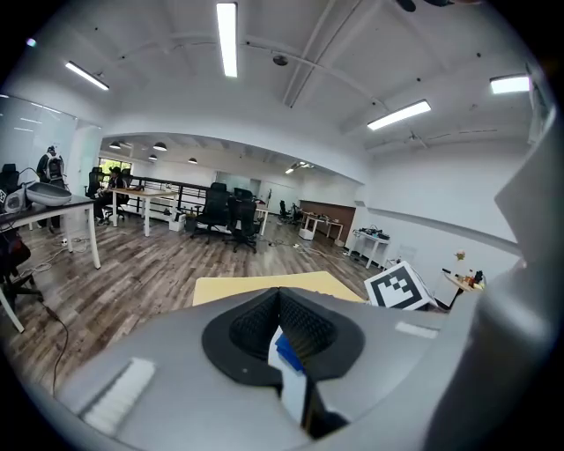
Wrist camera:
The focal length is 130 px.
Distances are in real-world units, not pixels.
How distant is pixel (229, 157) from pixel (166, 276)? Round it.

~4.8 metres

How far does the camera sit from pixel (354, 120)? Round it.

~2.5 metres

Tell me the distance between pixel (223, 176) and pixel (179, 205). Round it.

~2.7 metres

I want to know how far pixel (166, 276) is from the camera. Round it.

~1.2 metres

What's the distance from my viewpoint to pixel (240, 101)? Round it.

~2.4 metres

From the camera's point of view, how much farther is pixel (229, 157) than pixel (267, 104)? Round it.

~2.1 metres

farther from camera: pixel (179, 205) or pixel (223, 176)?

pixel (223, 176)

